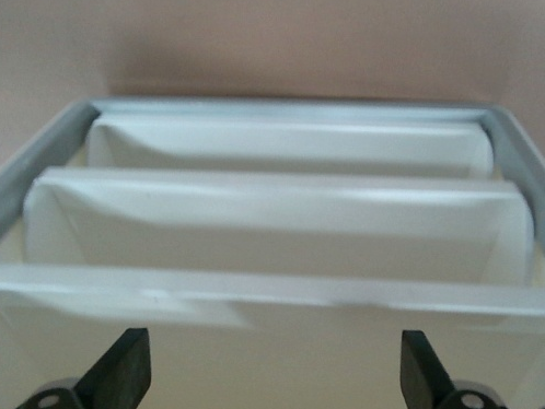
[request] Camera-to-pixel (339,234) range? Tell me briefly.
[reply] Approximately 23.2 centimeters.
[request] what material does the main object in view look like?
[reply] It looks like smooth plastic.
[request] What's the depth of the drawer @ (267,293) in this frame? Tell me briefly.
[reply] 16.6 centimeters.
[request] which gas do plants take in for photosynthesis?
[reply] Carbon dioxide
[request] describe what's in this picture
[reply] A blurry close-up of several white, drawer-like bins in a grey frame against a tan background, with two black gripper fingers at the bottom.
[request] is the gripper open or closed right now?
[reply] It's open, with the two fingers well apart.
